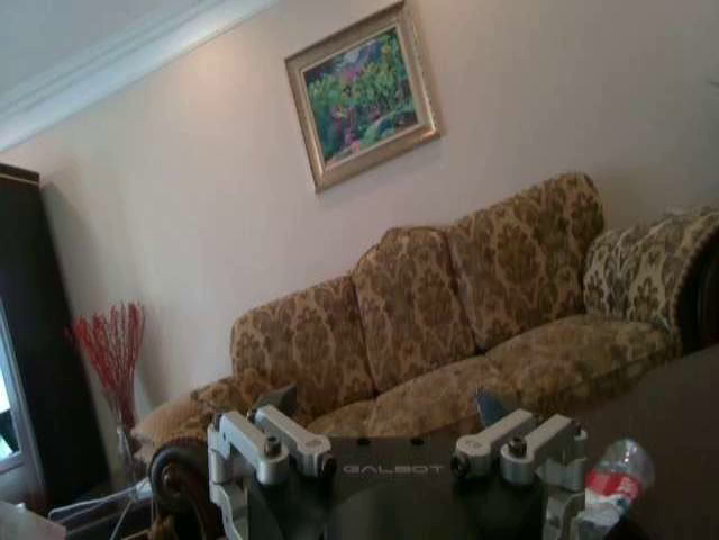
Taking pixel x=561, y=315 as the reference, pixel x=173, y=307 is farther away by 0.6 metres.
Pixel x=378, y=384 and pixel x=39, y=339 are 2.0 metres apart.
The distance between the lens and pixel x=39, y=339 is 2.2 metres.
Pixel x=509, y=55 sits 2.1 metres from the camera.
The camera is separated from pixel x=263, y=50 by 2.3 metres.
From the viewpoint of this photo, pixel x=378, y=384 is 1.8 metres away.
